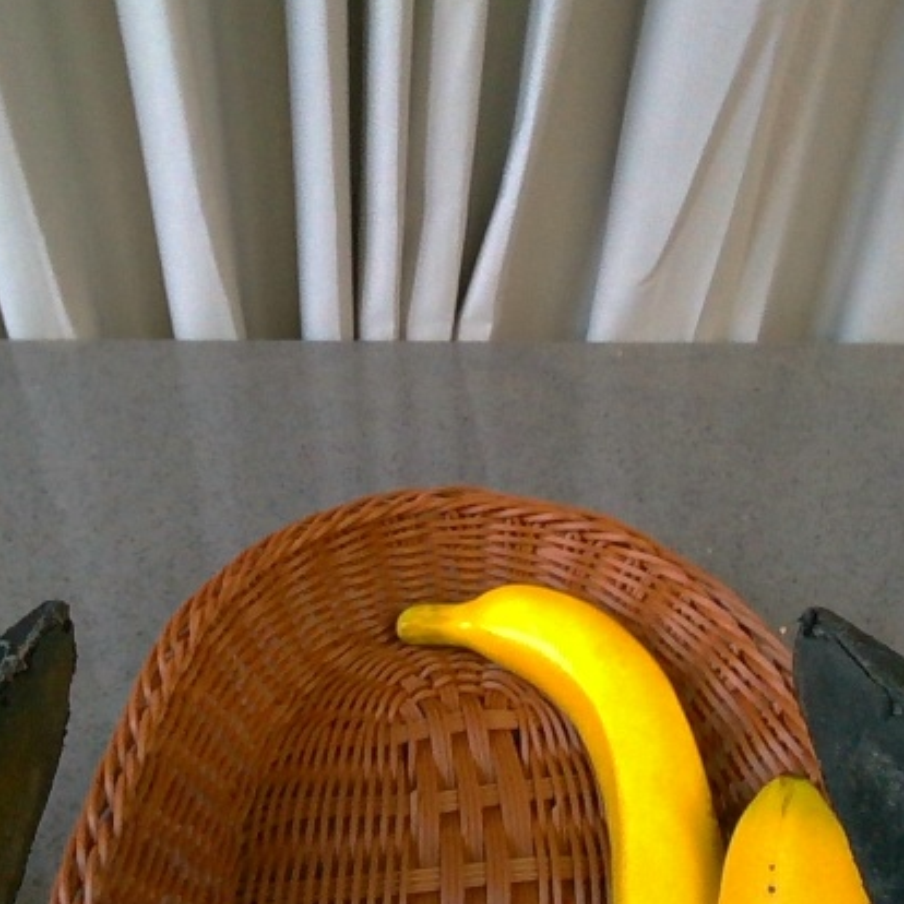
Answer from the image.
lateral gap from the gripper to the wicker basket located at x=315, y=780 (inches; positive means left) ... 1.1
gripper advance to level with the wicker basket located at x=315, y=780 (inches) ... 5.9
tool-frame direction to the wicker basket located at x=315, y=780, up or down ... down
